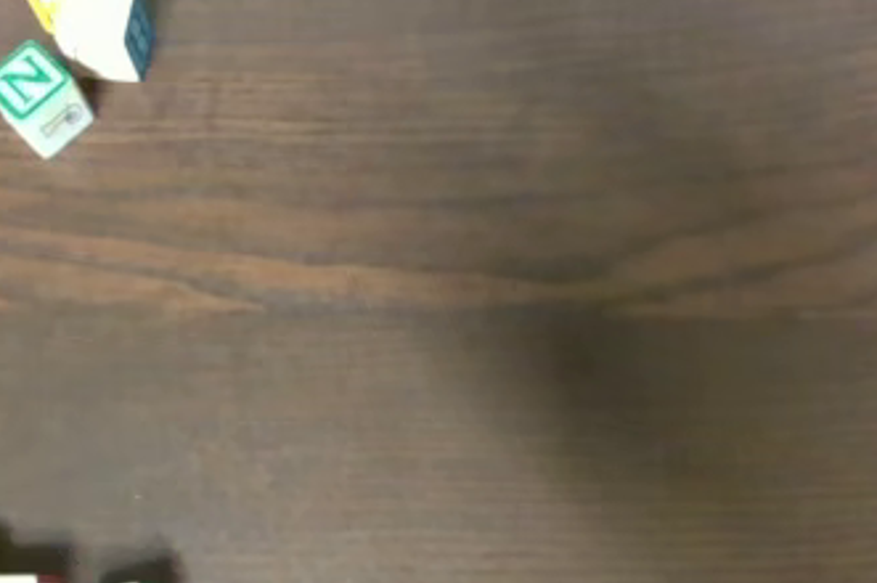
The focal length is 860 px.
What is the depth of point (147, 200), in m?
0.372
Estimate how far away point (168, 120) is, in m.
0.382
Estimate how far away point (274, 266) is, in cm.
36.1
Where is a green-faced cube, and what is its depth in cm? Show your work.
Location: (33, 88)
Opposite edges: (9, 124), (67, 73)
Size in pixels = √((67 − 9)² + (124 − 73)²) = 77 px
Physical size ≈ 3.2 cm
Depth = focal length × physical size ÷ size in pixels = 860 × 3.2 ÷ 77 = 35.7 cm
